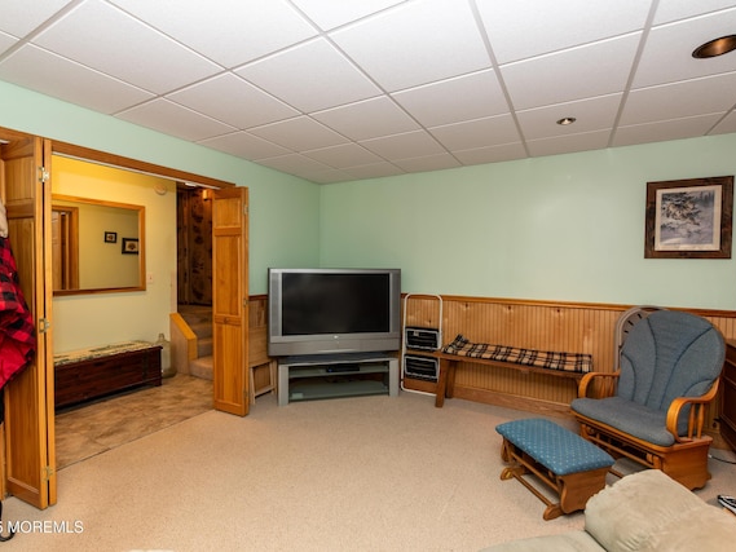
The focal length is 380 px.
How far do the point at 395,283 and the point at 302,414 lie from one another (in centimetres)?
164

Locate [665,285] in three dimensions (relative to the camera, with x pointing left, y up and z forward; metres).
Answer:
(-2.57, -0.08, 3.31)

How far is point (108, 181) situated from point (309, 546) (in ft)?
14.4

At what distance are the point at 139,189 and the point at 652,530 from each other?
17.8ft

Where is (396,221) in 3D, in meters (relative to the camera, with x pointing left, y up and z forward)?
(-0.34, 0.65, 4.60)

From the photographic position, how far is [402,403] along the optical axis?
13.1 feet

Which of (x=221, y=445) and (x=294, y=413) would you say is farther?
(x=294, y=413)

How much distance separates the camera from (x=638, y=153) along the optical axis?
133 inches

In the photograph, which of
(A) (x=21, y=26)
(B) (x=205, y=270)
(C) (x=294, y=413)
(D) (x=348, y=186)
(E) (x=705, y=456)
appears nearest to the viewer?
(A) (x=21, y=26)

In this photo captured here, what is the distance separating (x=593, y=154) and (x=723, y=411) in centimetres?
238

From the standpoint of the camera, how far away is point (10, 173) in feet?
7.55

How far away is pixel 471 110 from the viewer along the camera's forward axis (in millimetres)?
2631

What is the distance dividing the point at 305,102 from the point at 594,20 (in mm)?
1633

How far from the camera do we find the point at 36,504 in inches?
88.4

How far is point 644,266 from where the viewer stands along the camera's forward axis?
3.39 metres

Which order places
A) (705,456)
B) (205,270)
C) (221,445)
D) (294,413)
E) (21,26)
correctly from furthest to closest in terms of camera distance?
(205,270) → (294,413) → (221,445) → (705,456) → (21,26)

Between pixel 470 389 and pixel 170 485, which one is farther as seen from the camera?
pixel 470 389

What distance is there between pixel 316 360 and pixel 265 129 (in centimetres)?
231

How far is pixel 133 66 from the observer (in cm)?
208

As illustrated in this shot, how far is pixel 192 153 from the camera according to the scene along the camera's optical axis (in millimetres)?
3429

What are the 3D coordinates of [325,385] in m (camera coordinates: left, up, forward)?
(0.48, -1.24, 4.34)

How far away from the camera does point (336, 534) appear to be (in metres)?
2.06

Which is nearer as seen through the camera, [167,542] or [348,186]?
[167,542]
